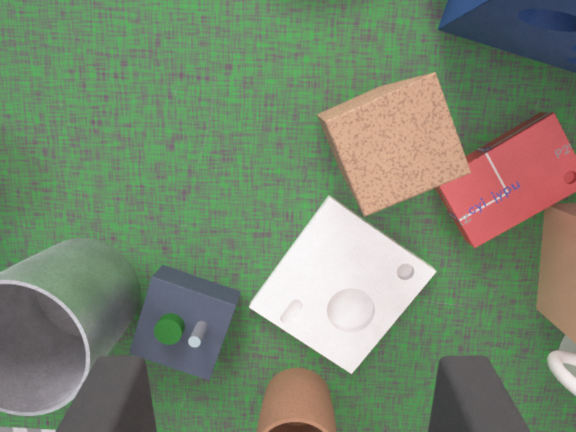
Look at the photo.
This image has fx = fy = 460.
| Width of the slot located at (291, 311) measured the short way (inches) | 0.4 |
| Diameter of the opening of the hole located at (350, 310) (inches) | 1.6 |
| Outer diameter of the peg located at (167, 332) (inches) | 0.9 |
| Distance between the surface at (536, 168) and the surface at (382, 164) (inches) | 7.6 |
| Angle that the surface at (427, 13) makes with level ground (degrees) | 0 |
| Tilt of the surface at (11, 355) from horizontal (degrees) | 89 |
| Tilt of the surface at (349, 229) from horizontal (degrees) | 0 |
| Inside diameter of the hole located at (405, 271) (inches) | 0.6 |
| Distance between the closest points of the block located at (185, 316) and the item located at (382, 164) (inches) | 5.3 |
